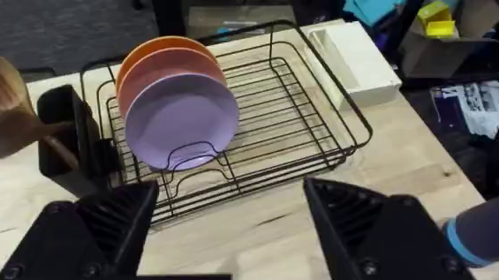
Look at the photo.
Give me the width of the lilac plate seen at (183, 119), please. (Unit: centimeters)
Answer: 17.4 centimeters
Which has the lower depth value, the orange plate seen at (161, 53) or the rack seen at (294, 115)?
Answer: the orange plate
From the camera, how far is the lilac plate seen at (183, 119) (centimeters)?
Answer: 50.4 centimeters
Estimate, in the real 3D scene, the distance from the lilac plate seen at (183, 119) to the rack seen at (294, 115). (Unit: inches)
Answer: 8.8 inches
